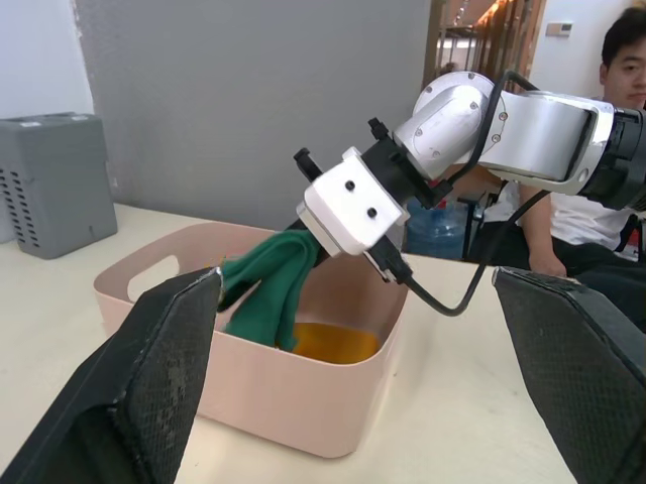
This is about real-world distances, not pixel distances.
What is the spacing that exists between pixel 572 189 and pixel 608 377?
0.808 feet

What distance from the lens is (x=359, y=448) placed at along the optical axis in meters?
0.29

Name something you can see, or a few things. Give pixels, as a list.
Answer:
- seated person [565,202]

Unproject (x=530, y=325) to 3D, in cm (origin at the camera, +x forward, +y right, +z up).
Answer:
(8.6, 4.4, -1.8)

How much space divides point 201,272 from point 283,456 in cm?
24.0

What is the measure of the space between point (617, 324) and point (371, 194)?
0.17 m

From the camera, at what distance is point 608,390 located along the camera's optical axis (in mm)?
62

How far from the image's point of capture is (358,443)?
0.28 meters

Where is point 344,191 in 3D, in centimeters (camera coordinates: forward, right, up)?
(22.0, 1.0, 2.8)

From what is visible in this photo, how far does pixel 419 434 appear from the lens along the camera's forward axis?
0.31 metres

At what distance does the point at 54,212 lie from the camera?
1.766 ft

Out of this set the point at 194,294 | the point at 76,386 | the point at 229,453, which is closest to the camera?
the point at 76,386

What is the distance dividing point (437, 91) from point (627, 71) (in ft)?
3.05

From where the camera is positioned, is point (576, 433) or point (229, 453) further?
point (229, 453)

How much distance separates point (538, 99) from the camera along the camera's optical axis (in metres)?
0.25

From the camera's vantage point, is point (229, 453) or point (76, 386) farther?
point (229, 453)

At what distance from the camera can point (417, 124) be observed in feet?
0.83

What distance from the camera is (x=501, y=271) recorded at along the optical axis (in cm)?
10.1
